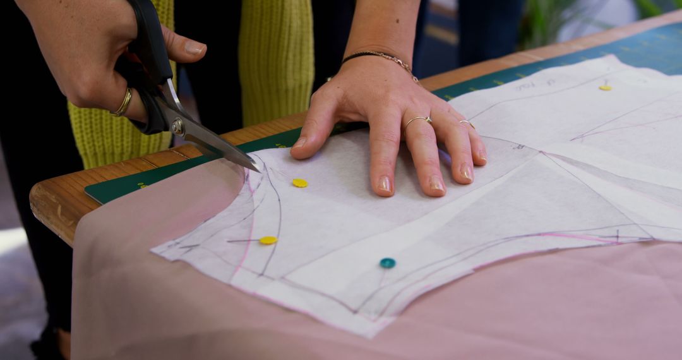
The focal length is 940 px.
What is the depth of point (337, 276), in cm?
55.8
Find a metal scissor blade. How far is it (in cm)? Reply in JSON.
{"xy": [216, 144], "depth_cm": 65.7}
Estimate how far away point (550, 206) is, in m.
0.63
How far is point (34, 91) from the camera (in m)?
0.83
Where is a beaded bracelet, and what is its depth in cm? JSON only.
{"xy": [384, 57], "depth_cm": 76.2}
